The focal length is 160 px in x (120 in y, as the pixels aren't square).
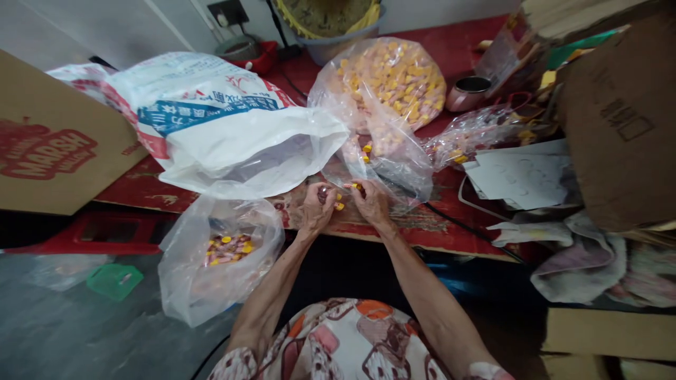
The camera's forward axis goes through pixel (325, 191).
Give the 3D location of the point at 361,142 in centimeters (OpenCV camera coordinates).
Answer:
(10.9, -20.0, 50.3)

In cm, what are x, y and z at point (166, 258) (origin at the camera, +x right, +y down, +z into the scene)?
(-36.1, 20.2, 37.1)

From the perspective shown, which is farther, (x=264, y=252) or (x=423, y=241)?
(x=264, y=252)

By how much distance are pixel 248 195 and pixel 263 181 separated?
8.7 cm

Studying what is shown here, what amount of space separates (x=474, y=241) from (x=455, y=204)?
0.10 meters

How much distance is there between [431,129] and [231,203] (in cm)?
60.2

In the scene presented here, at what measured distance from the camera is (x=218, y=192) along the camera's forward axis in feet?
1.29

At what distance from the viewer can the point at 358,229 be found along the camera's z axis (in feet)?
1.25

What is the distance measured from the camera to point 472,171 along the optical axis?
12.95 inches

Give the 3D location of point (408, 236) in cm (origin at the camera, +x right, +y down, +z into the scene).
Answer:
(17.8, 12.9, 35.6)

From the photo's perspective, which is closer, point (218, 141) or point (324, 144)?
point (218, 141)

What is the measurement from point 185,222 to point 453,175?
62.7 centimetres

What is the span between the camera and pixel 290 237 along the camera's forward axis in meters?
0.42

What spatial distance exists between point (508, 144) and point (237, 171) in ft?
2.33

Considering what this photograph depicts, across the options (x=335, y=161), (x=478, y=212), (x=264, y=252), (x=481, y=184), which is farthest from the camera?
(x=335, y=161)

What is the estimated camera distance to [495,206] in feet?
1.13

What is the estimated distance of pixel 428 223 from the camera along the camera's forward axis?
359 millimetres

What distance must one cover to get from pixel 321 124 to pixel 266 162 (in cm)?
23.0

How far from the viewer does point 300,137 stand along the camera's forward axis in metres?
0.51

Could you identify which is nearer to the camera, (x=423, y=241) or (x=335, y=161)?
(x=423, y=241)

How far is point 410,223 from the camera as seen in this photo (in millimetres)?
367

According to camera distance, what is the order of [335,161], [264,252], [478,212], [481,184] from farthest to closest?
[335,161], [264,252], [478,212], [481,184]

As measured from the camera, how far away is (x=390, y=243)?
32.3 cm
